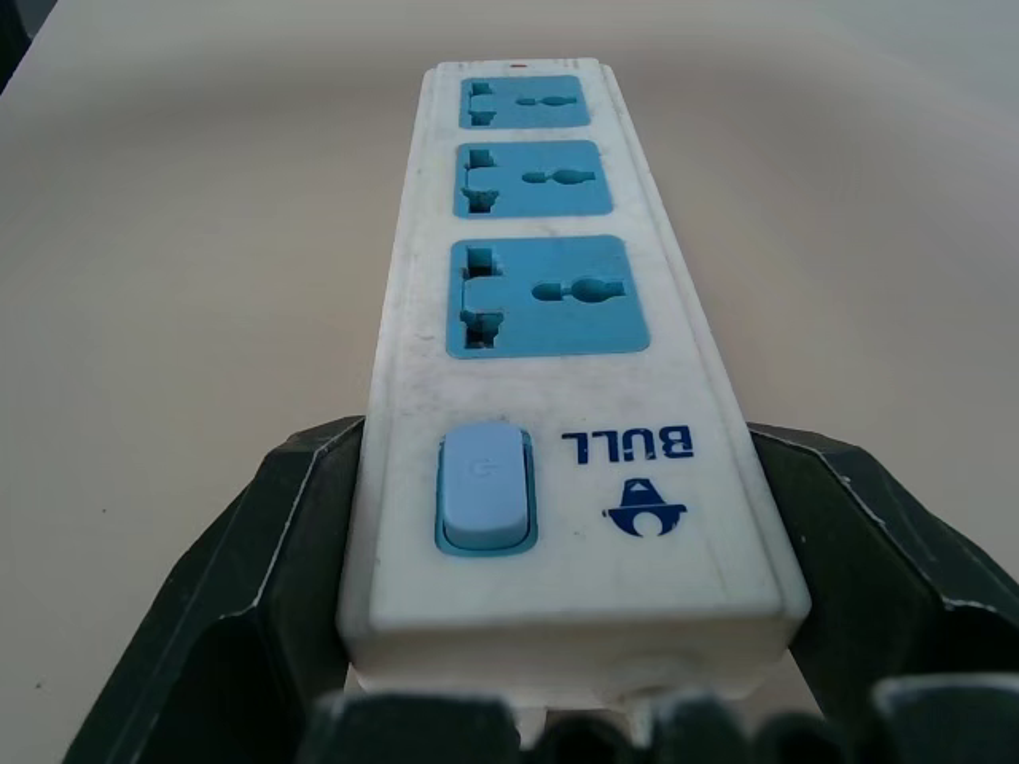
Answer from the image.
Do you know how wide the blue switch @ x=486, y=497 is?
Answer:
11 mm
Length of the blue switch @ x=486, y=497 (longest side)?
Answer:
17 mm
Guess how far the blue switch @ x=486, y=497 is from the lens.
a: 76 mm b: 37 mm c: 18 mm d: 9 mm
Answer:
a
Report the depth value at the power strip.
a: 52 mm b: 74 mm
Answer:
b
